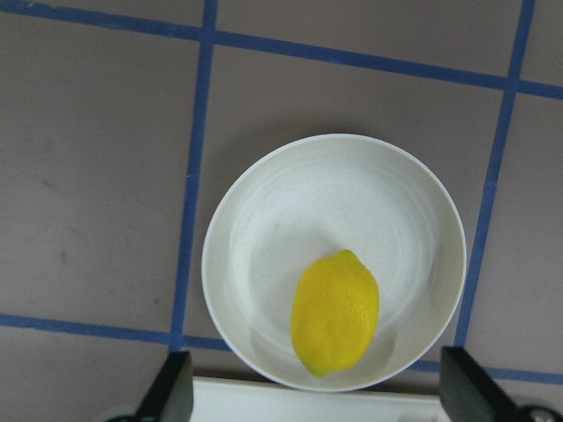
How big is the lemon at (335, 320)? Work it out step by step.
Real span ≈ 8.0 cm
Edges: (335, 255), (335, 370)
Span in the image = 370 - 255 = 115 px
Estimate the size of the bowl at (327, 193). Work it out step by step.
Real span ≈ 19.6 cm
Edges: (201, 262), (465, 262)
Span in the image = 465 - 201 = 264 px
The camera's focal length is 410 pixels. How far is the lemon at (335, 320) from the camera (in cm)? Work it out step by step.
Depth = focal length * real span / span in the image = 410 * 8.0 / 115 = 28.5 cm
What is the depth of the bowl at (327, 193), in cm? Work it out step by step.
Depth = focal length * real span / span in the image = 410 * 19.6 / 264 = 30.4 cm
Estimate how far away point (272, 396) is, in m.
0.346
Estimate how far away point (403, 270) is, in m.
0.331
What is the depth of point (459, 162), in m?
0.320
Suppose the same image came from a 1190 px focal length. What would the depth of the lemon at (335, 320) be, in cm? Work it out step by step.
Depth = focal length * real span / span in the image = 1190 * 8.0 / 115 = 82.8 cm
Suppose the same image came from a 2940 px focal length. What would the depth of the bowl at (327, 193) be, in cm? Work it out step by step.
Depth = focal length * real span / span in the image = 2940 * 19.6 / 264 = 218.3 cm
